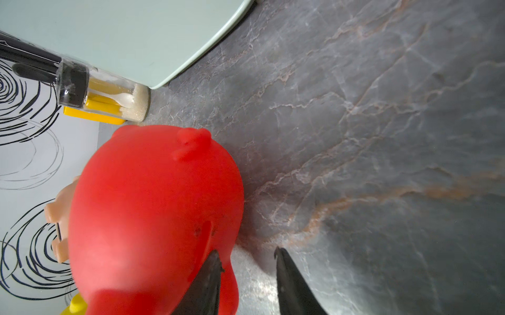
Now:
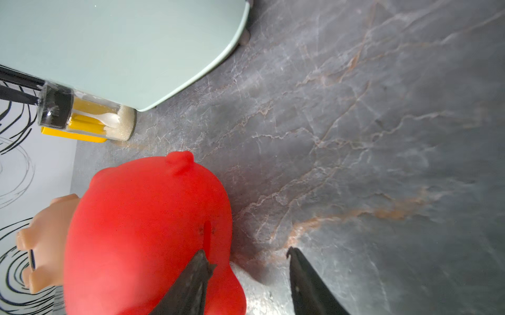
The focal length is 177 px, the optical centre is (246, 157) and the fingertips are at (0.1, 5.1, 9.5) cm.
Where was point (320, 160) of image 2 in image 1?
[352, 129]
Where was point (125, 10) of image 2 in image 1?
out of view
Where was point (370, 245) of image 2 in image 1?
[417, 232]
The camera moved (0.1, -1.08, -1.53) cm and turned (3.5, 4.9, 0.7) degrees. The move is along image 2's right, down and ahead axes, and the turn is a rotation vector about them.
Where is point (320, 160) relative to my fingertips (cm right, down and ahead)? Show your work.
In image 1: (352, 129)
Lens distortion: small, but non-square pixels can throw off triangulation
Estimated depth ≈ 12.1 cm
Right of the camera = (x - centre x) · depth / focal length = (320 - 246) · 12.1 / 177 = 5.1 cm
Down from the camera = (y - centre y) · depth / focal length = (160 - 157) · 12.1 / 177 = 0.2 cm
Offset = (right, down, depth) - fingertips = (5.1, 0.2, 12.1) - (0.1, 5.1, 9.5) = (5.0, -4.9, 2.6) cm
Between the fingers? no
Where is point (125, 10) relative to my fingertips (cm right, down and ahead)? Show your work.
In image 1: out of view, so can't triangulate
Estimated depth ≈ 11.9 cm
Right of the camera ≈ -8.2 cm
Down from the camera ≈ -9.3 cm
Offset = (right, down, depth) - fingertips = (-8.2, -9.3, 11.9) - (0.1, 5.1, 9.5) = (-8.3, -14.4, 2.4) cm
Between the fingers? no
